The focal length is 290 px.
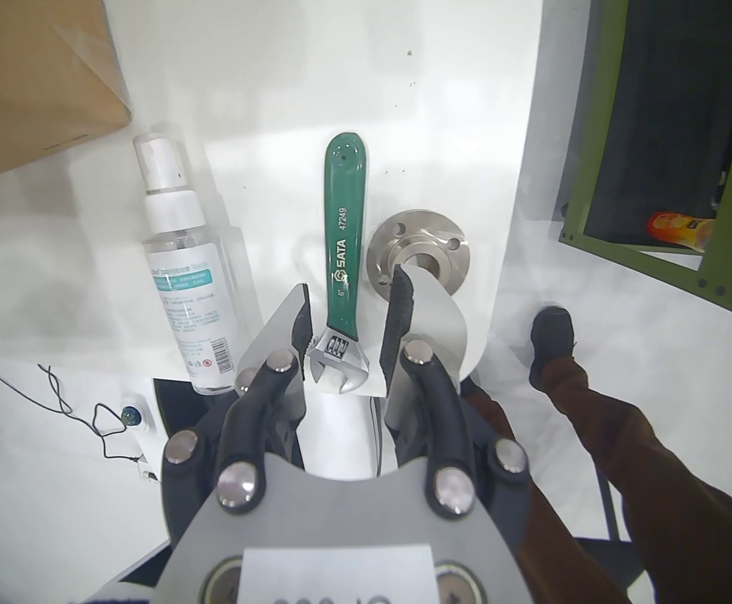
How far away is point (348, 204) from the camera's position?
0.15 metres

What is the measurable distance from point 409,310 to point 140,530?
199.5 cm

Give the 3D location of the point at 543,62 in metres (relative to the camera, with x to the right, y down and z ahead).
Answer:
(0.404, -0.539, 0.594)

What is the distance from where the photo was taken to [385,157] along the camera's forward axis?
5.63 inches

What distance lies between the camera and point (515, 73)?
0.12 metres

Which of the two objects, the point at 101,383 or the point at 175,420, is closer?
the point at 175,420

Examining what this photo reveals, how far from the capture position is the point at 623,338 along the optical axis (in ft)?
2.82

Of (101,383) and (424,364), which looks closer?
(424,364)

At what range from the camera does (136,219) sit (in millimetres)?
165

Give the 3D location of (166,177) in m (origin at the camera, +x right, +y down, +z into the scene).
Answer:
(-0.098, -0.061, 0.131)

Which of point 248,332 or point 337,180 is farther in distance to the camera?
point 248,332

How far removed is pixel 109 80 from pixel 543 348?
1.00 meters

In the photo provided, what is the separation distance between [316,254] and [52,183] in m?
0.18

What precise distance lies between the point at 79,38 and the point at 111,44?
0.076 feet

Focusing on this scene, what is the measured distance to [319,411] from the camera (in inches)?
22.54

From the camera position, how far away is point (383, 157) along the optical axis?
143mm

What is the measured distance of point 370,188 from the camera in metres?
0.15

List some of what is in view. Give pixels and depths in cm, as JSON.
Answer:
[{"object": "counter", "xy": [316, 59], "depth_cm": 12.7}, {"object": "wrench", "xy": [342, 250], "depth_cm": 15.6}]
